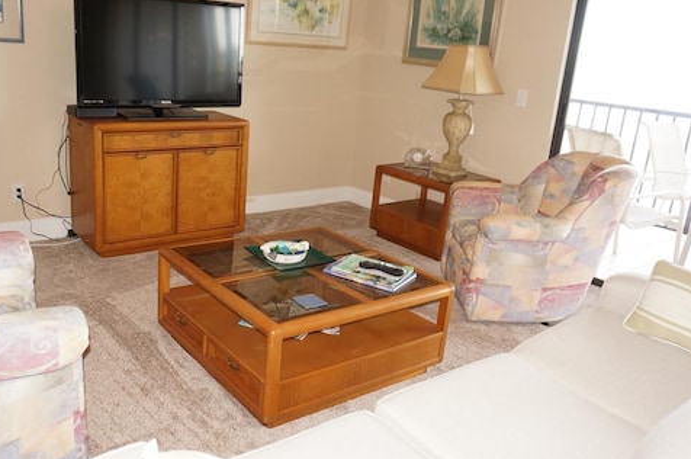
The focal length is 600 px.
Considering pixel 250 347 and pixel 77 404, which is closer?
pixel 77 404

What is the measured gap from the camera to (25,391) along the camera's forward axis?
1649mm

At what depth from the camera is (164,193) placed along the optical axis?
381 cm

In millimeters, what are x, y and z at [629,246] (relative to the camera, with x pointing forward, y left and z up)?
(5012, -2280, -134)

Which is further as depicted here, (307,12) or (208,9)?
(307,12)

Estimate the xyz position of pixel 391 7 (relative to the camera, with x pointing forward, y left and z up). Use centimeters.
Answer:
(507, -38, 185)

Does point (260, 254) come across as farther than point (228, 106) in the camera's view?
No

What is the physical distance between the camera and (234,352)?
236 centimetres

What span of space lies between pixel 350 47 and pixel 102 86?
2395 millimetres

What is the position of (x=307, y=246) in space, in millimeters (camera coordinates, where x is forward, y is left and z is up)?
(2764, 179, -77)

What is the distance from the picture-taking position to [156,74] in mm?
3752

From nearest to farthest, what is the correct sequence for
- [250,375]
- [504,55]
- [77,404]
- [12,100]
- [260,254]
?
[77,404]
[250,375]
[260,254]
[12,100]
[504,55]

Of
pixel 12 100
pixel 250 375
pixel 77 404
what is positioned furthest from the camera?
pixel 12 100

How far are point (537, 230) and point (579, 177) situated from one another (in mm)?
581

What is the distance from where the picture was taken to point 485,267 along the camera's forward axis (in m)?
3.21

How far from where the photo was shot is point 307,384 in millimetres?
2270

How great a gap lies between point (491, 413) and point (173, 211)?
8.97 ft

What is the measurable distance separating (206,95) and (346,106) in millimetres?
1703

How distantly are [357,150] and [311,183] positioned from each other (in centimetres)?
55

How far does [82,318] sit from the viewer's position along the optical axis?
66.6 inches

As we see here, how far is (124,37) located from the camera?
140 inches

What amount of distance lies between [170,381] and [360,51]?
3737mm

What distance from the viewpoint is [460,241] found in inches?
134
